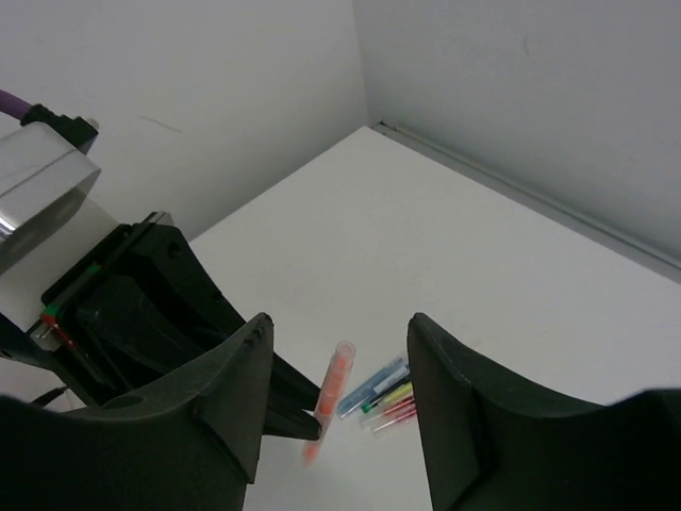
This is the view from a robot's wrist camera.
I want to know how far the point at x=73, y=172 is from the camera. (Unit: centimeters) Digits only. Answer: 13.6
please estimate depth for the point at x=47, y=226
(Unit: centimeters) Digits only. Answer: 14.6
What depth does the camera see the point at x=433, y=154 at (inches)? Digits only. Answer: 32.0
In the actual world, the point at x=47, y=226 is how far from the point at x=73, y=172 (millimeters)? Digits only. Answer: 25
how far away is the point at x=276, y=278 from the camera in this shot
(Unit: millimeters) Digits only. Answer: 654
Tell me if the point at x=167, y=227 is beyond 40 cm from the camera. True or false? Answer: false
